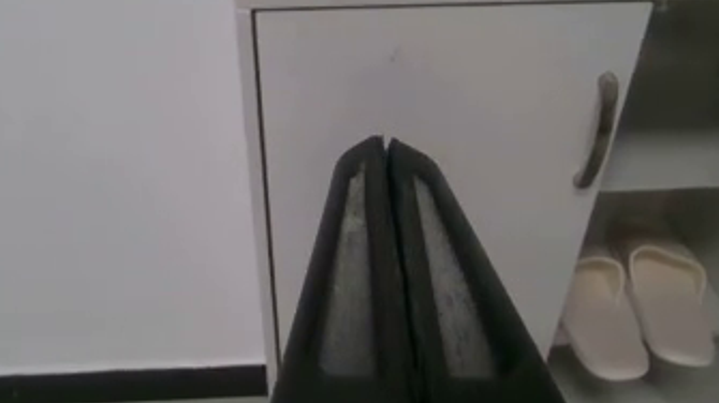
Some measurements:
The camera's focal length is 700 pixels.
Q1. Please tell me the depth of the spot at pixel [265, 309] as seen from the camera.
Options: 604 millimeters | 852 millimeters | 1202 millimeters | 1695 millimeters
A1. 604 millimeters

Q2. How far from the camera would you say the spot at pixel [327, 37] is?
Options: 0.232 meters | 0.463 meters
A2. 0.463 meters

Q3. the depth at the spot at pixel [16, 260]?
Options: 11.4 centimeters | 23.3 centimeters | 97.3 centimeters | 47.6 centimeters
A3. 97.3 centimeters

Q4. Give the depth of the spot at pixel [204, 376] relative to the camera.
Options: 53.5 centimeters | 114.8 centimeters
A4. 114.8 centimeters

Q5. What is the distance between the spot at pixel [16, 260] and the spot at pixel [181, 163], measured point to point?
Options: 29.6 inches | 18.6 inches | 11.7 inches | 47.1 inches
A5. 11.7 inches

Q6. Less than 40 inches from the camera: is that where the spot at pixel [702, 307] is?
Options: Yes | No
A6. Yes

